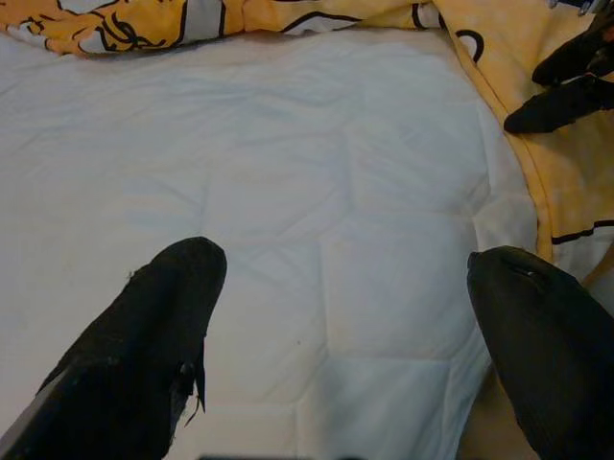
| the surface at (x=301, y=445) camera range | 0.231 metres. |
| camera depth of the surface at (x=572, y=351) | 0.065 metres. |
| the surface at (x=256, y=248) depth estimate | 0.295 metres. |
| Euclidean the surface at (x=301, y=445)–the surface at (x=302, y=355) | 0.051 metres. |
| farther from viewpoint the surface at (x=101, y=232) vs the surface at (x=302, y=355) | The surface at (x=101, y=232). |
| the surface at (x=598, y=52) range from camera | 0.265 metres. |
